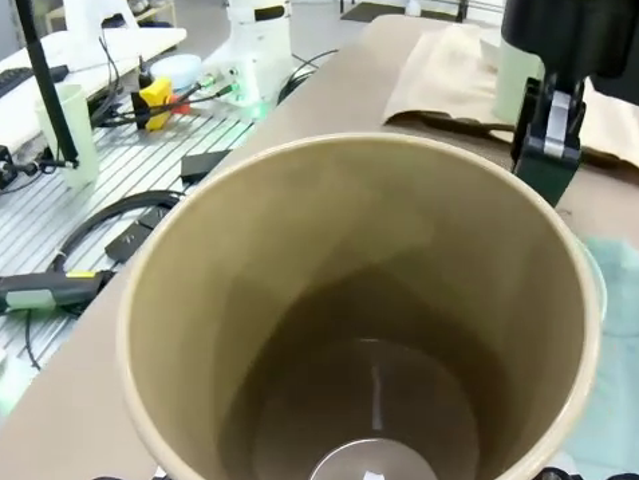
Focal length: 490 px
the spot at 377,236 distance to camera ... 131 millimeters
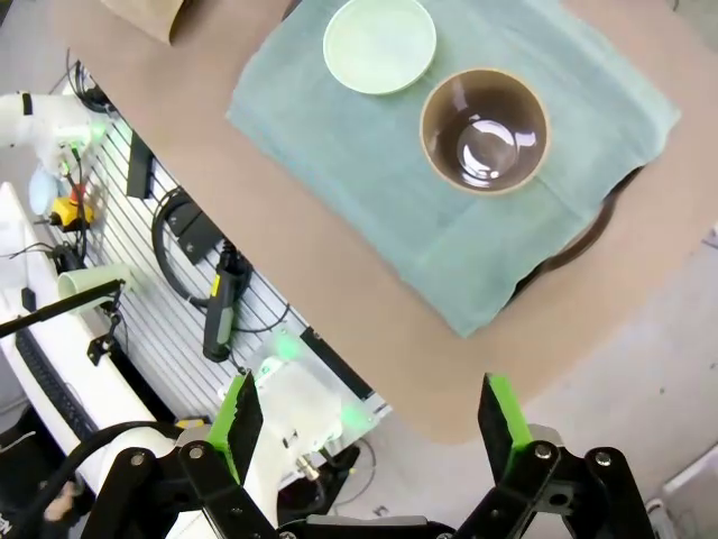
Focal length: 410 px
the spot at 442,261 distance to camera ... 427 millimeters
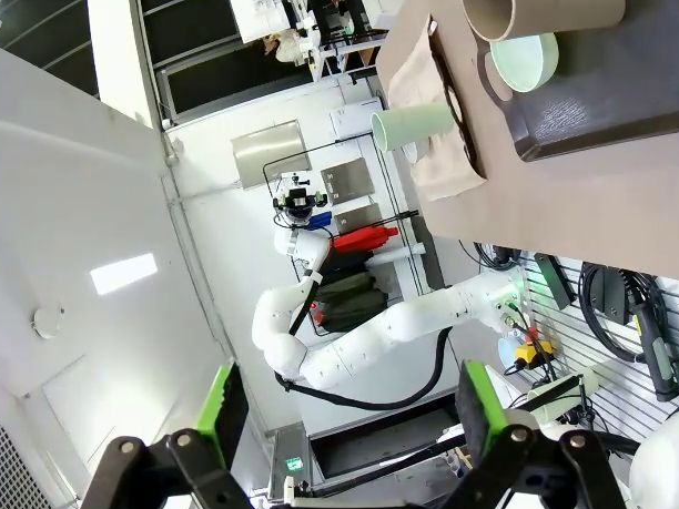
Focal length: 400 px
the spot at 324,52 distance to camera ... 2941 millimeters
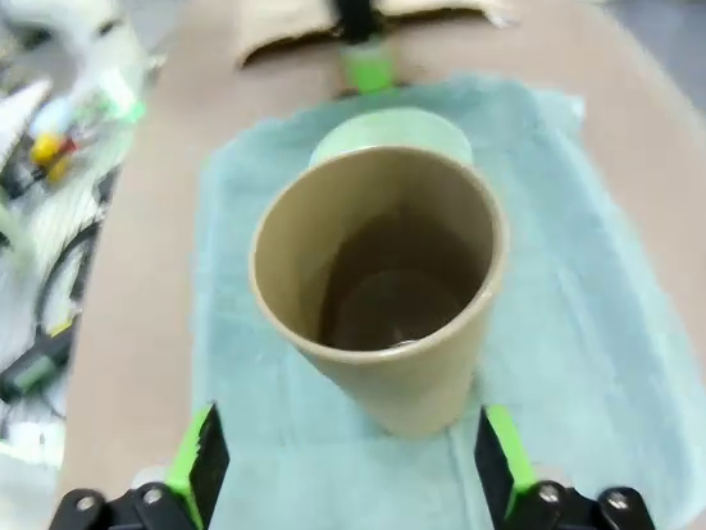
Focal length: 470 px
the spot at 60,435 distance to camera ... 481 millimeters
